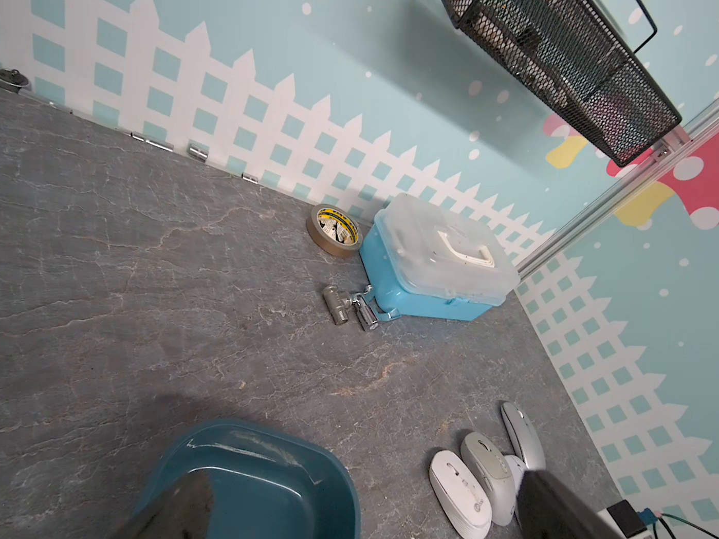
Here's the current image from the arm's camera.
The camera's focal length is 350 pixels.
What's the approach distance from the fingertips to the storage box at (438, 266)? 40.3 cm
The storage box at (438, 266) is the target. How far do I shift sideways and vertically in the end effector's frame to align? Right by 11.4 cm; down by 9.8 cm
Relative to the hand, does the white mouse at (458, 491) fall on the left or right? Right
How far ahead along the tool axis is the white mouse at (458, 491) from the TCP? 20.8 cm
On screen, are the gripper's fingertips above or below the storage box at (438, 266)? Below
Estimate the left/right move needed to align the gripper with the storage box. Right by 11.4 cm
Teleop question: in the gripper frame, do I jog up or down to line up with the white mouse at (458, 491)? Down
